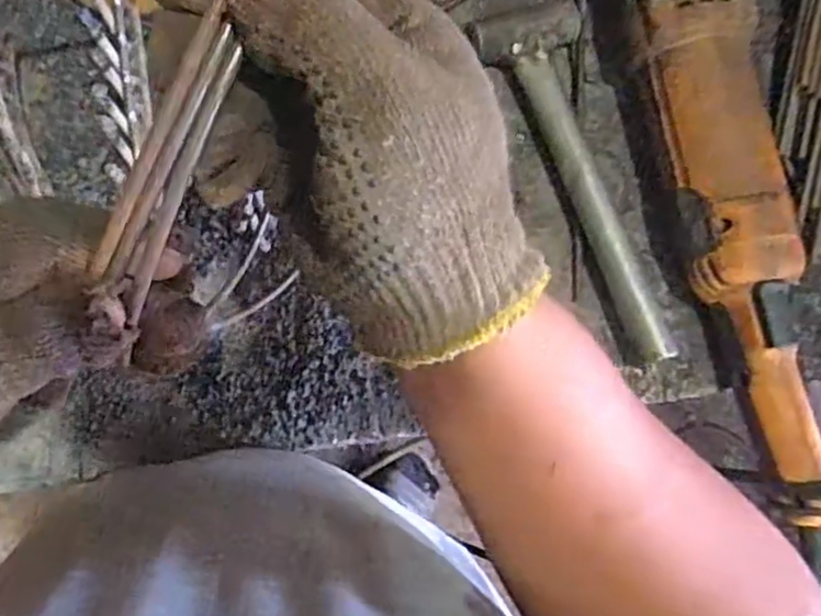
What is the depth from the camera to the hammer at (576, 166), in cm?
47.2
